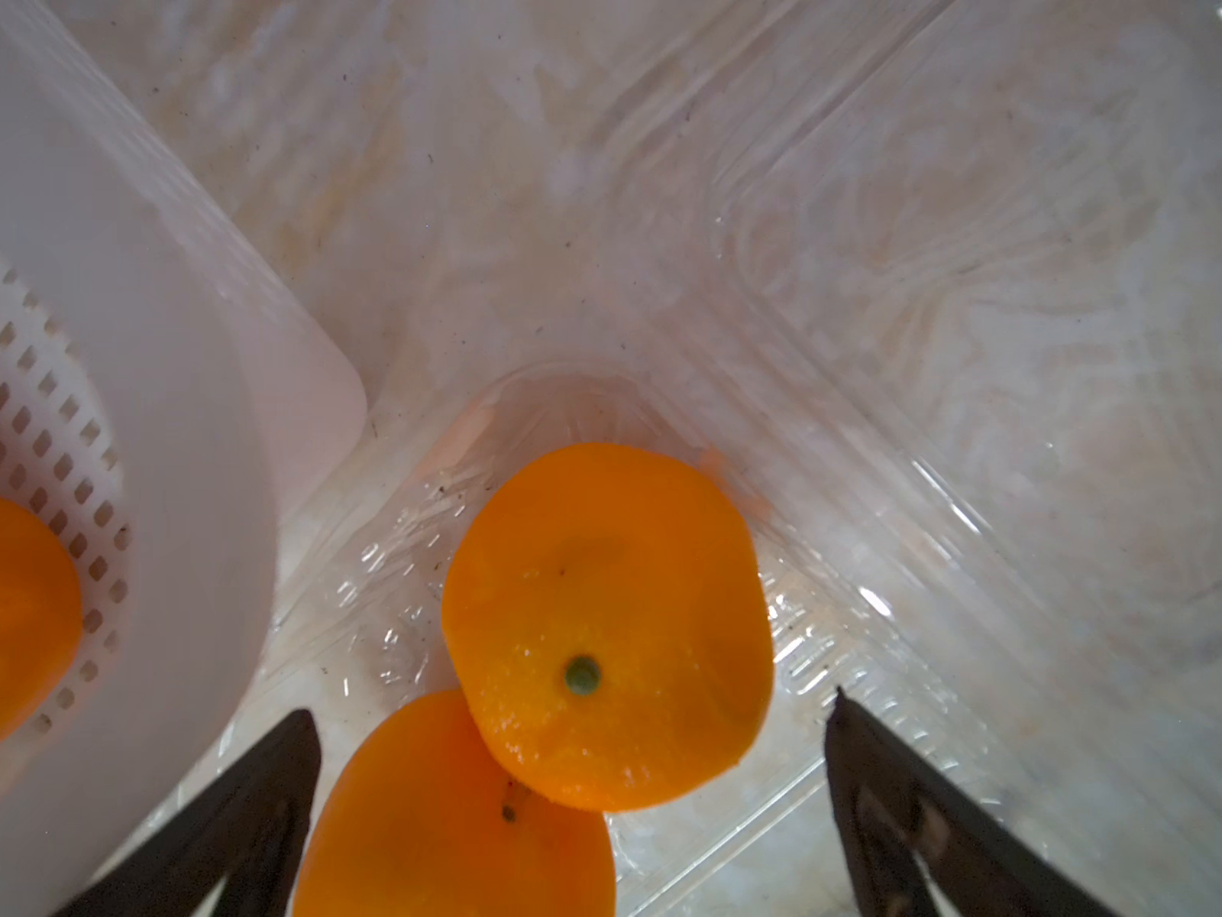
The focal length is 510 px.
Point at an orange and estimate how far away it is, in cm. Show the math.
Location: (605, 600)
Edges: (453, 660), (762, 592)
Apparent size = sqrt((762 - 453)^2 + (660 - 592)^2) = 316 px
Real size: about 6.6 cm
Depth = focal length * real size / apparent size = 510 * 6.6 / 316 = 10.7 cm
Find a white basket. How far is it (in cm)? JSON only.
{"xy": [45, 374], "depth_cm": 17.5}
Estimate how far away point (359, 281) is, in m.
0.16
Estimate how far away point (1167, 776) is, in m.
0.14
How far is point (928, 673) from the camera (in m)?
0.15
